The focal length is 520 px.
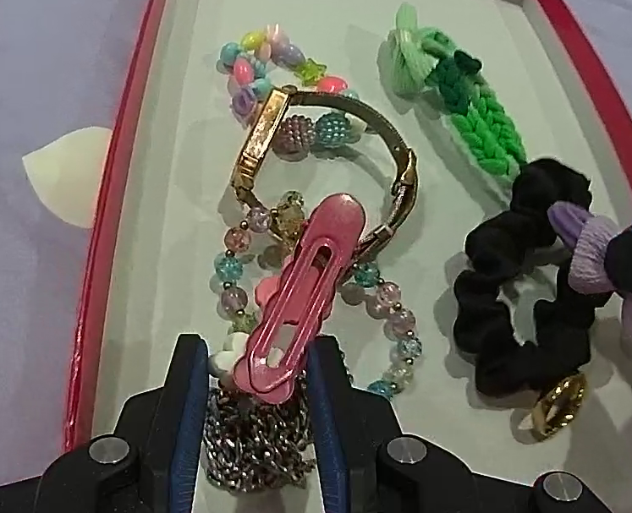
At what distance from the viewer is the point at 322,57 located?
0.21m

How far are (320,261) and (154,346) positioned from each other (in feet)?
0.17

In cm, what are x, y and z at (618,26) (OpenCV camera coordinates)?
(21.7, -15.3, 29.5)

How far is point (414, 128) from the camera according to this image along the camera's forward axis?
8.04 inches

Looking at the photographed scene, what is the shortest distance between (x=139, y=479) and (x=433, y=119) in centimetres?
18.0

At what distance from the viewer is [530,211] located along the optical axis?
16.7cm

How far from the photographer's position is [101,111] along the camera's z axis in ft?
0.56

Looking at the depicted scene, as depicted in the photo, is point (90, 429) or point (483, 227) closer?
point (90, 429)

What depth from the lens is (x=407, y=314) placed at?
0.16 meters

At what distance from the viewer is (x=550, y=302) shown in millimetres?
169

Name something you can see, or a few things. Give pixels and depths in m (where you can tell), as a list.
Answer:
- pink hair clip (301, 295): 0.131 m
- red box (551, 3): 0.252 m
- gold watch (331, 164): 0.186 m
- beaded bracelet (390, 316)

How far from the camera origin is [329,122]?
0.18 m

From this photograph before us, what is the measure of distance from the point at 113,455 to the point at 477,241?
130 millimetres

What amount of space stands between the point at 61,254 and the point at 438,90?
15.6 centimetres

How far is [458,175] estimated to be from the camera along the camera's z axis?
197 mm

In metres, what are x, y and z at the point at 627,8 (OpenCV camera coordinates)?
(0.238, -0.176, 0.306)

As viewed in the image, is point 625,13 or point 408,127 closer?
point 408,127

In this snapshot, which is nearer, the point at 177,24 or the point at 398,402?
the point at 398,402
